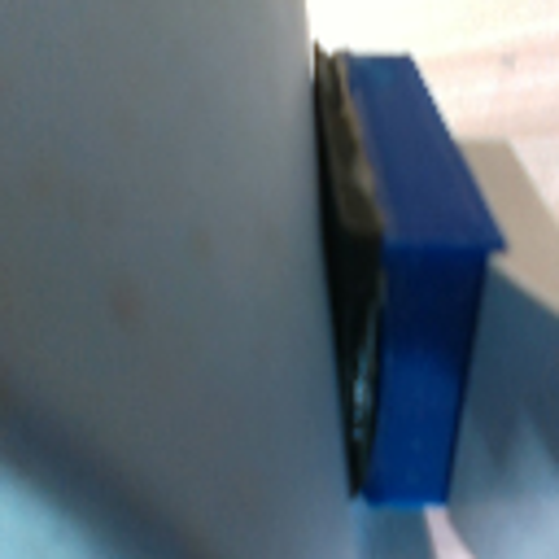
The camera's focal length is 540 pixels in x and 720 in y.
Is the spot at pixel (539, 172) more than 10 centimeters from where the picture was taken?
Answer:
Yes
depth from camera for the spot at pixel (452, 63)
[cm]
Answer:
Approximately 23.0 centimeters.
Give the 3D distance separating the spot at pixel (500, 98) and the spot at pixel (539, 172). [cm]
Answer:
Looks like 4.0 centimeters.
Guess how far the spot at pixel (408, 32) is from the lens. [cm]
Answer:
Roughly 22.3 centimeters from the viewpoint.
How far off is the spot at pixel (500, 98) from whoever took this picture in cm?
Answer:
Roughly 23.9 centimeters from the viewpoint.
